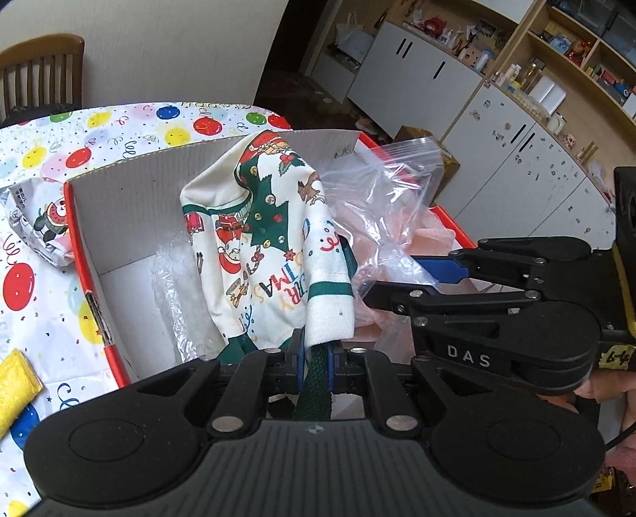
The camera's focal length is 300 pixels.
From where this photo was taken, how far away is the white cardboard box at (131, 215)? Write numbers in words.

One hundred eighty-eight millimetres

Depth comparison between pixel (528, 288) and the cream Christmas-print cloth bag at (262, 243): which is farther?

The cream Christmas-print cloth bag at (262, 243)

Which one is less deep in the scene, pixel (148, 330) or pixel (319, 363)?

Pixel (319, 363)

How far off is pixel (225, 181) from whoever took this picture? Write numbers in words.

Two hundred three millimetres

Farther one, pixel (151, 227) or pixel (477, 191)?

Pixel (477, 191)

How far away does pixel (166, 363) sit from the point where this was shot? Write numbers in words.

One hundred ninety-three millimetres

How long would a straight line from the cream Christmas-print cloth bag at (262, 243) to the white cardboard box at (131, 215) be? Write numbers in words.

One hundred seven millimetres

